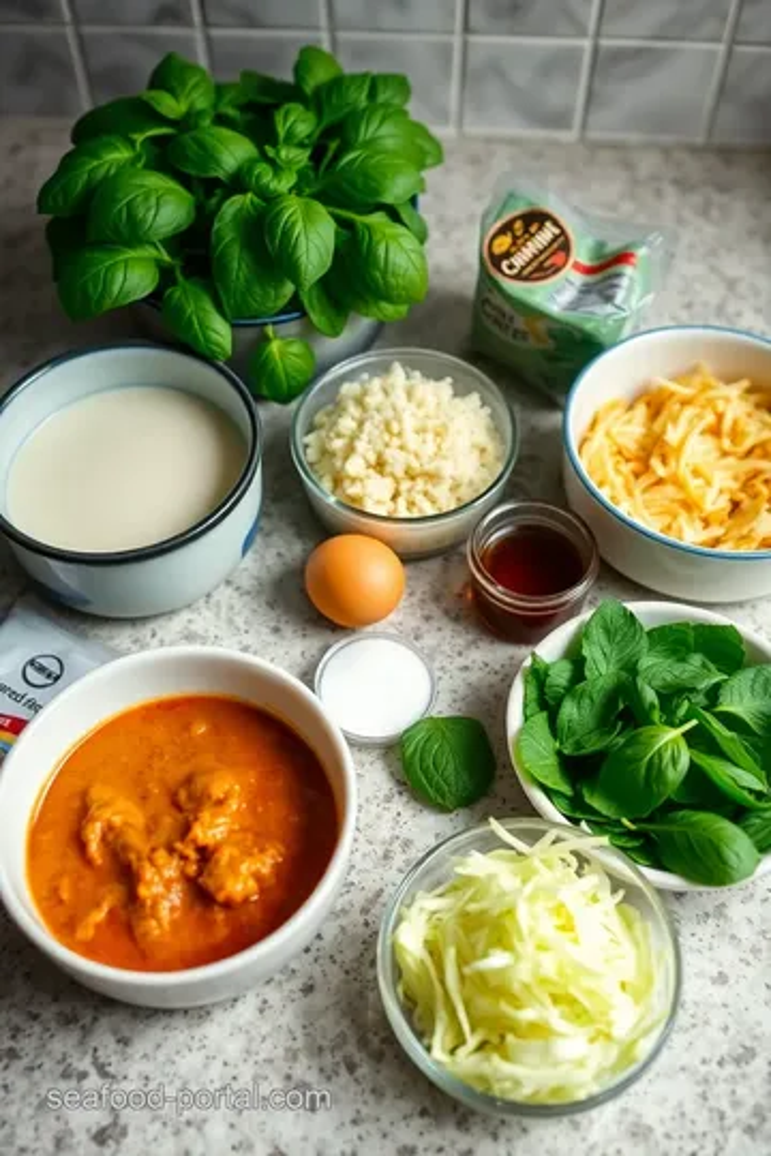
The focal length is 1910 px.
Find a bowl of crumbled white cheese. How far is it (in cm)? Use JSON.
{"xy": [403, 448], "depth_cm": 108.0}
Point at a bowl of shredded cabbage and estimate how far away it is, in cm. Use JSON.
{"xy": [527, 968], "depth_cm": 88.6}
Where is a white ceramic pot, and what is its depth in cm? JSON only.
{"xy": [283, 328], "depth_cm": 111.2}
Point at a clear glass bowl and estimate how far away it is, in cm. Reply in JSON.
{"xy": [440, 876], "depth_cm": 95.0}
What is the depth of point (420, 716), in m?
1.04
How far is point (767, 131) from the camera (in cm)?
129.1
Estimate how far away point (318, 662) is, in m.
1.06
